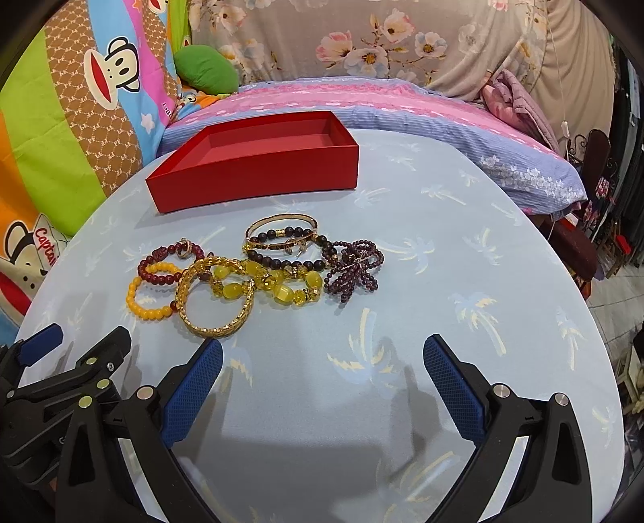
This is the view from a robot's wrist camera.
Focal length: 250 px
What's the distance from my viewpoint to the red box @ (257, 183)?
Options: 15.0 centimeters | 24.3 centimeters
24.3 centimeters
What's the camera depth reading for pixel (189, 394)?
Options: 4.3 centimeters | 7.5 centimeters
7.5 centimeters
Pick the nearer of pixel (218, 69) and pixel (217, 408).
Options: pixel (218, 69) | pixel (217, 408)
pixel (217, 408)
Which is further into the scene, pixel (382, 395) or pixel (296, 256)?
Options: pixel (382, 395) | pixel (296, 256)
pixel (296, 256)
